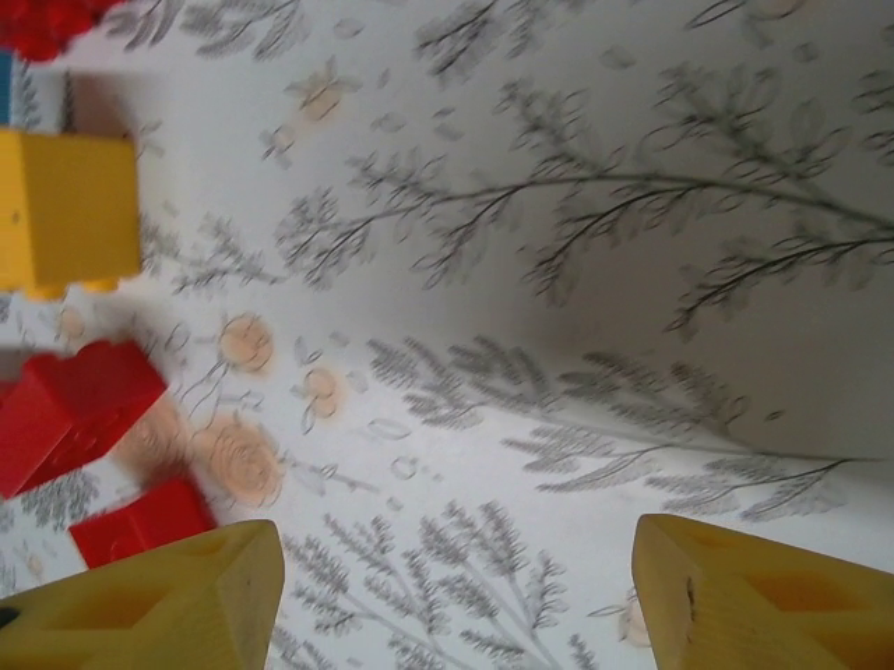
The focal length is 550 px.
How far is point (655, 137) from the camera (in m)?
0.107
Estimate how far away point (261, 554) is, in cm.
8.6
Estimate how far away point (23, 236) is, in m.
0.133
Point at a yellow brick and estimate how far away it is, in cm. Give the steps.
Position in the image: (63, 210)
Endpoints: (70, 136), (70, 282)
Size in the image = 282 - 136 = 146 px
Actual size ~ 3.7 cm
Depth = focal length * actual size / size in the image = 550 * 3.7 / 146 = 13.9 cm
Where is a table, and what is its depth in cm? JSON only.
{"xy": [587, 349], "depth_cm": 12.1}
